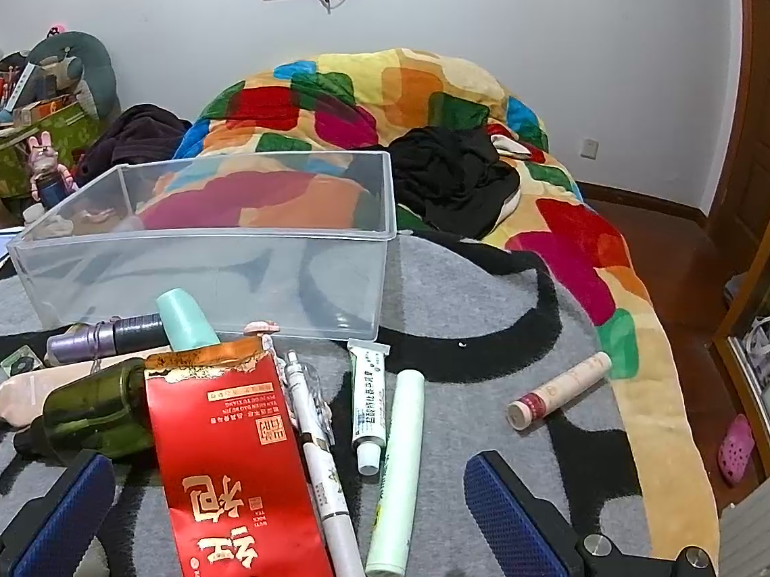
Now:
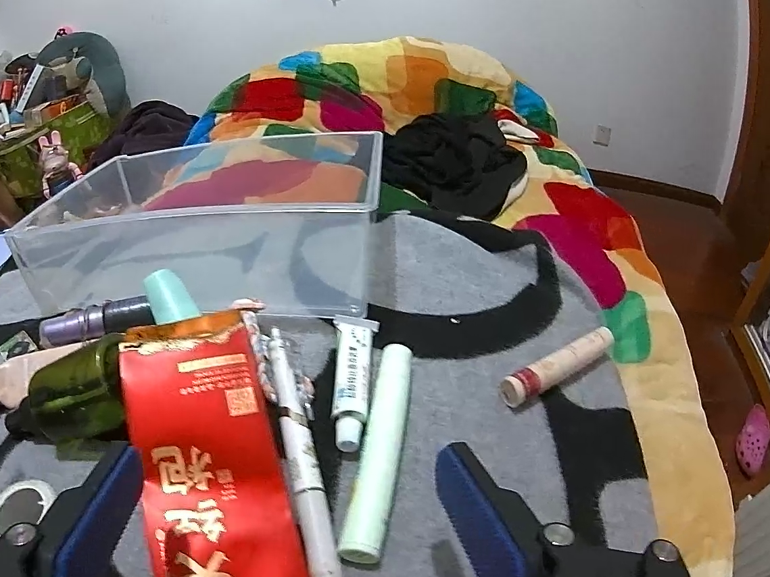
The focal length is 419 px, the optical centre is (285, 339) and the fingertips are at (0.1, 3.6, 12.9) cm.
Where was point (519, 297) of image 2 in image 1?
[521, 321]
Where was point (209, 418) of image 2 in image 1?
[239, 447]
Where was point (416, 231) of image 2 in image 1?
[420, 252]
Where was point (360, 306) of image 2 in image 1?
[372, 329]
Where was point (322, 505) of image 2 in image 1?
[349, 529]
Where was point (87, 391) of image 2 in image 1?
[103, 415]
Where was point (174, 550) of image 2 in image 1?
out of view
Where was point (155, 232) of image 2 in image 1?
[158, 246]
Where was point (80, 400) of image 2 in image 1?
[95, 424]
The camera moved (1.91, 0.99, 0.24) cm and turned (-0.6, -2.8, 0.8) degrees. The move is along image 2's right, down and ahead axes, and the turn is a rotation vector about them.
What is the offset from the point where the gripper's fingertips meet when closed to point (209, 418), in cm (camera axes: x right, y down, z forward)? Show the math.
In image 1: (239, 447)
Lens distortion: small
Without the rotation = (239, 447) rotated by (0.6, 2.8, -0.8) degrees = (261, 442)
Disparity in x = 261 - 209 = 52 px
Pixels from centre = 261 - 285 = -24 px
Depth = (focal length * move right - pixels from centre * move ahead) / disparity = (419 * 1.91 - (-24) * 0.24) / 52 = (800.29 - (-5.76)) / 52 = 806.05 / 52 = 15.5 cm
Right of the camera = (x - centre x) * depth / focal length = (209 - 285) * 15.5 / 419 = -2.8 cm
Down from the camera = (y - centre y) * depth / focal length = (418 - 339) * 15.5 / 419 = 2.9 cm
From the fingertips = (right, down, depth) - fingertips = (-2.8, 2.9, 15.5) - (0.1, 3.6, 12.9) = (-2.9, -0.7, 2.6) cm
Would closing now pinch that exact spot? no
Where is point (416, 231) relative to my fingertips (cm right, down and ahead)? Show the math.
In image 1: (420, 252)
Lens distortion: small
Without the rotation = (420, 252) rotated by (0.6, 2.8, -0.8) degrees = (442, 244)
Disparity in x = 442 - 416 = 26 px
Pixels from centre = 442 - 285 = 157 px
Depth = (focal length * move right - pixels from centre * move ahead) / disparity = (419 * 1.91 - 157 * 0.24) / 26 = (800.29 - 37.68) / 26 = 762.61 / 26 = 29.3 cm
Right of the camera ≈ 9.8 cm
Down from the camera ≈ -8.0 cm
From the fingertips = (right, down, depth) - fingertips = (9.8, -8.0, 29.3) - (0.1, 3.6, 12.9) = (9.7, -11.6, 16.4) cm
Would closing now pinch that exact spot? no
